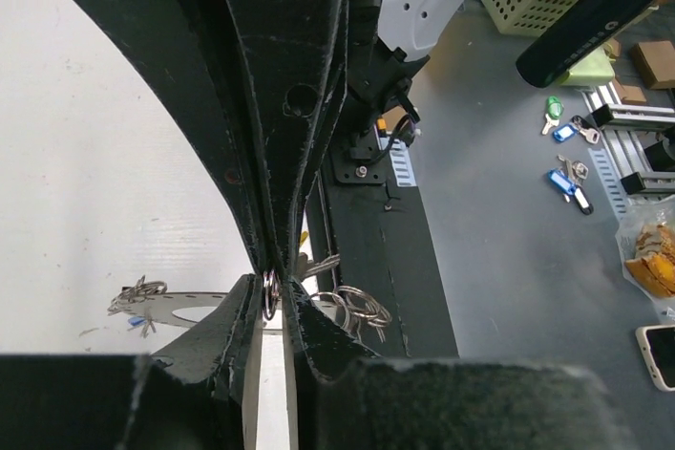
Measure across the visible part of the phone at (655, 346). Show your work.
True span ≈ 7.6 cm
Edge pixels: (655, 326), (655, 384)
Span in pixels = 384 − 326 = 58 px
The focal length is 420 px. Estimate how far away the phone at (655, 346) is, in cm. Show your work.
Depth = focal length × true span / span in pixels = 420 × 7.6 / 58 = 55.0 cm
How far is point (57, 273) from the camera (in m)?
0.395
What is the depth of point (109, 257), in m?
0.412
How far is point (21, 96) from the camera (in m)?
0.450
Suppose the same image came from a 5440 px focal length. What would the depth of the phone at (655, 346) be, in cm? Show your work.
Depth = focal length × true span / span in pixels = 5440 × 7.6 / 58 = 712.8 cm
